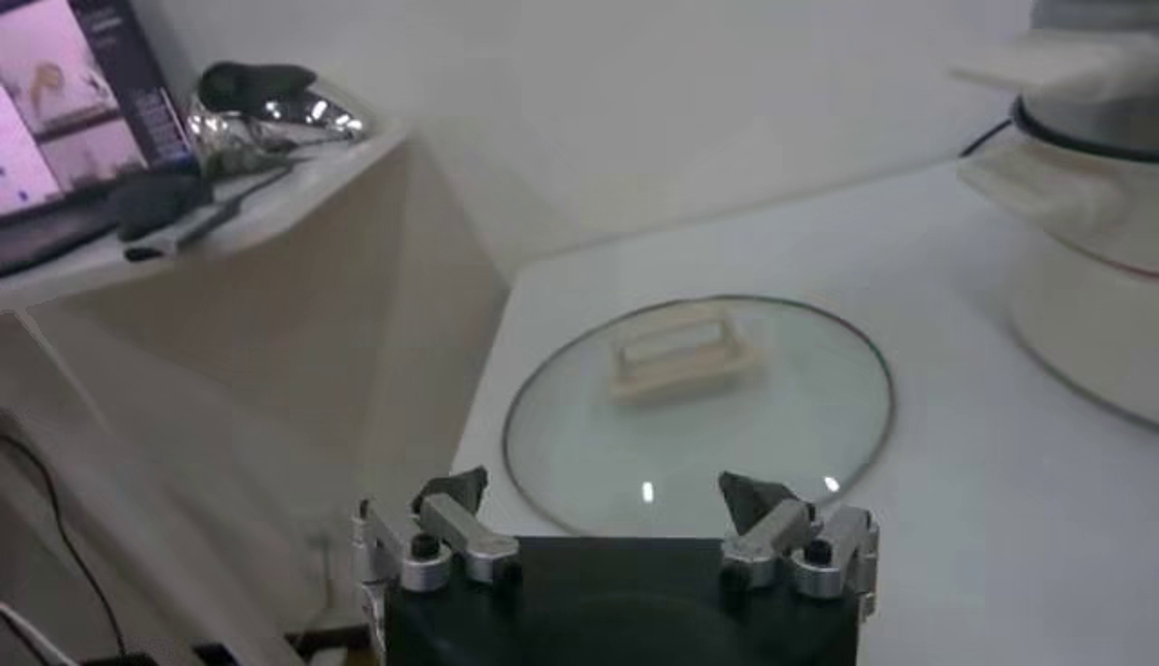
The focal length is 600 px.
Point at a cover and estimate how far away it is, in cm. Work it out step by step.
Pixel: (696, 417)
Edges: (507, 416), (893, 416)
Size in pixels = 893 - 507 = 386 px
Physical size ≈ 28.0 cm
Depth = focal length × physical size / size in pixels = 600 × 28.0 / 386 = 43.5 cm
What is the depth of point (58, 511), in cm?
104.2
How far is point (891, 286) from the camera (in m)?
0.497
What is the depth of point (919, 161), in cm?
68.8
